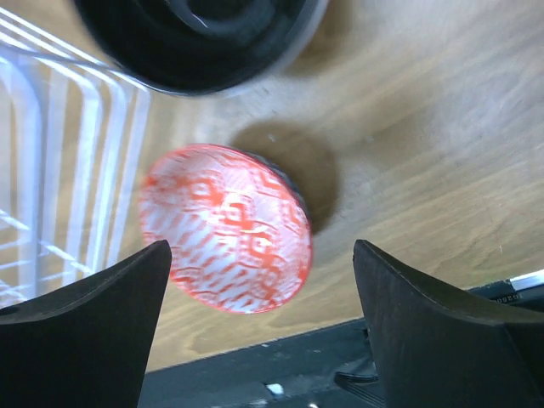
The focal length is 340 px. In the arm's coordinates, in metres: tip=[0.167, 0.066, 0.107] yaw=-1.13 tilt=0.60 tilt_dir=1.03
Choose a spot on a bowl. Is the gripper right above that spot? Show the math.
Bowl: at (222, 263)
Spot straight below the gripper: (313, 185)
Gap right in the picture ≈ -0.056 m
Gap up in the picture ≈ -0.052 m
Picture right, in the arm's axes = (cos(yaw), sin(yaw)) = (cos(-1.13), sin(-1.13)) = (0.427, -0.904)
Picture up, in the arm's axes = (-sin(yaw), cos(yaw)) = (0.904, 0.427)
Move = gap right × picture right + gap up × picture up = -0.056 × (0.427, -0.904) + (-0.052) × (0.904, 0.427) = (-0.071, 0.028) m
New position = tip + move = (0.167, 0.066) + (-0.071, 0.028) = (0.096, 0.094) m
Distance to move = √((-0.071)² + 0.028²) = 0.076 m
Lined up (within 0.02 m)? 0.076 ≥ 0.02, so no
